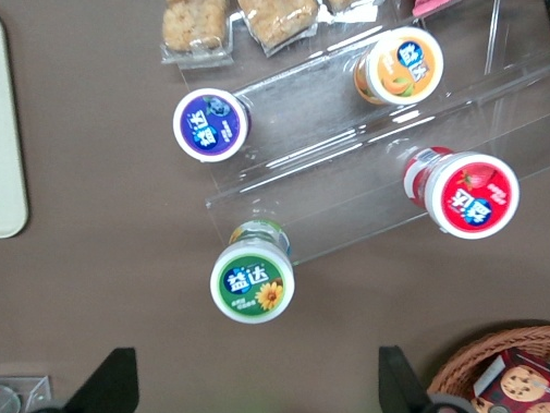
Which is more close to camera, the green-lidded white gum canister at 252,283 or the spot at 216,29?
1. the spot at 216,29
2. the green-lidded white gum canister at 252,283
2
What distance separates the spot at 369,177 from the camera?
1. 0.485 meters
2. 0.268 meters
1
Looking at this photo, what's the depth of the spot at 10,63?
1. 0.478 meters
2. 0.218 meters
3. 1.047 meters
1
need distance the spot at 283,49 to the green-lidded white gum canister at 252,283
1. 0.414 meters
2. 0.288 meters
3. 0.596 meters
2
